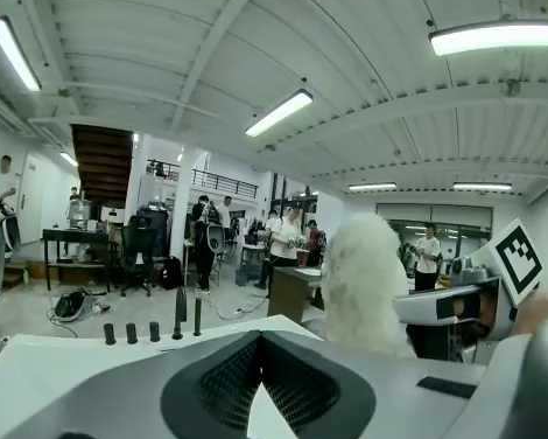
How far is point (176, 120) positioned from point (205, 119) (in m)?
0.50

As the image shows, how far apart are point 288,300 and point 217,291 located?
5.355 ft

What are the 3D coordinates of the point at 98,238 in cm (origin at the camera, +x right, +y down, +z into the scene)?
(-228.6, 17.2, 167.4)

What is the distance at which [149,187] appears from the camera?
12.247 ft

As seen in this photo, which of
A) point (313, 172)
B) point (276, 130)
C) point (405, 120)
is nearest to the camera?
point (405, 120)

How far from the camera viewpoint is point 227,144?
136.03 inches

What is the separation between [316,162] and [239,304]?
350.2cm

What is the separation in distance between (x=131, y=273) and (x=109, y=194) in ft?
9.71

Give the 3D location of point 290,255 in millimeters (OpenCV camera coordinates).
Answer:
(241, 495, 2427)

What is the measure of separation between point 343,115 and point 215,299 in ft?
10.64

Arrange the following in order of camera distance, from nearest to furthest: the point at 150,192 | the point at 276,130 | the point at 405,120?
the point at 405,120 < the point at 276,130 < the point at 150,192

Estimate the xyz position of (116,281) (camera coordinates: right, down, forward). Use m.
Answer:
(-2.528, 0.926, 2.071)

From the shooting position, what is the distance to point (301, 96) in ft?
5.55

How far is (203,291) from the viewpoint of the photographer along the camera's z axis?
249.2cm

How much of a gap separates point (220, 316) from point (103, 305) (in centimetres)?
141.1

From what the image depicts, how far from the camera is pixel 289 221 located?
8.242 ft

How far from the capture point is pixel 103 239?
1715 millimetres

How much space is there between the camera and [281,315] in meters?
1.05

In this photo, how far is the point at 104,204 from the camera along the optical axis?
104.40 inches

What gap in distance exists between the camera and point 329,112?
91.13 inches

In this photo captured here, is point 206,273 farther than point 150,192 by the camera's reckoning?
No

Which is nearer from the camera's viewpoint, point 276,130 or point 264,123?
point 264,123

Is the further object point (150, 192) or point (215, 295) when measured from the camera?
point (150, 192)
